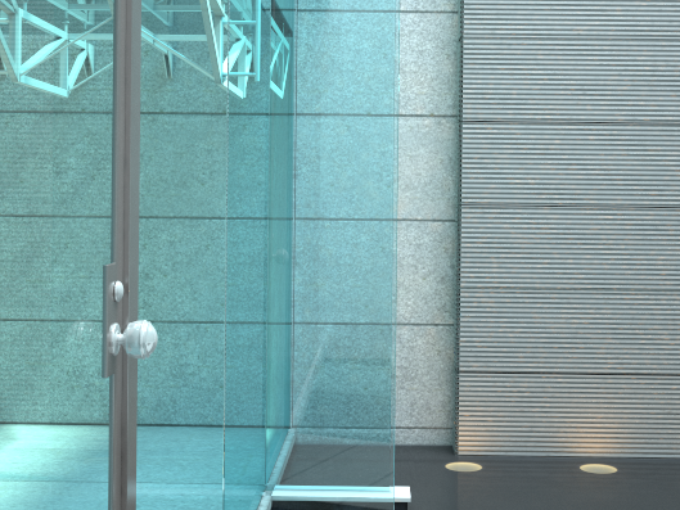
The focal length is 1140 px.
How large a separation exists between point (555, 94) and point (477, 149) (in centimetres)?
36

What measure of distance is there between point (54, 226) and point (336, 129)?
1.35 meters

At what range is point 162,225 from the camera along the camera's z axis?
70.6 inches

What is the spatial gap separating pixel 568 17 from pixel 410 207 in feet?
3.05

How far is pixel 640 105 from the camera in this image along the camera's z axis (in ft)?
13.7

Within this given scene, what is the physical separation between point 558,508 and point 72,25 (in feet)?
8.82

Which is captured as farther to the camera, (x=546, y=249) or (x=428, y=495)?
(x=546, y=249)

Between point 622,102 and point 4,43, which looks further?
point 622,102

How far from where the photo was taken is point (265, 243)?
253 centimetres

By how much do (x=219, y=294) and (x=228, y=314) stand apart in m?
0.11

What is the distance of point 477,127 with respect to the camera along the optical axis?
4.20 m

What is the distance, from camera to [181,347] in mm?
1993

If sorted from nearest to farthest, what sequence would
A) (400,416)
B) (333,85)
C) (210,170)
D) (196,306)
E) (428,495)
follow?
(196,306) → (210,170) → (333,85) → (428,495) → (400,416)

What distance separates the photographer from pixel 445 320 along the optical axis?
441cm

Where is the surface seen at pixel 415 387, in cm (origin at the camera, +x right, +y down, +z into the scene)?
(29, 51, 443)

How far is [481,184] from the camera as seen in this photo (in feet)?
13.8

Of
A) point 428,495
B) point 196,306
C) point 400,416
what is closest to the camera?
point 196,306

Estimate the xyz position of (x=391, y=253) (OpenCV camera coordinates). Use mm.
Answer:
(114, -3, 2517)

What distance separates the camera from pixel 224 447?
100 inches

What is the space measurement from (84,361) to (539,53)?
10.2 ft

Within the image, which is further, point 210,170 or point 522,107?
point 522,107

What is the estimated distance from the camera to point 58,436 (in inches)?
49.2

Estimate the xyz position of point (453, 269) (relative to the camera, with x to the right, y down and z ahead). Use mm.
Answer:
(438, 54, 4404)
